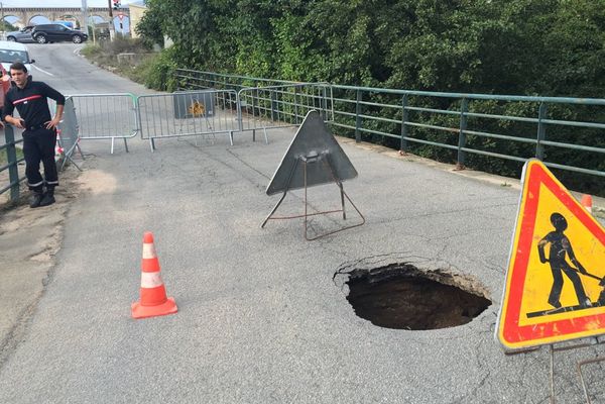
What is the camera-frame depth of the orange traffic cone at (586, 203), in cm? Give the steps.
Opposite edges: (589, 194), (589, 212)
Real size across the view ≈ 13.6 cm
Size in the image = 212 − 194 = 18 px
Focal length ≈ 560 px
Depth = focal length × real size / size in the image = 560 × 13.6 / 18 = 423.1 cm
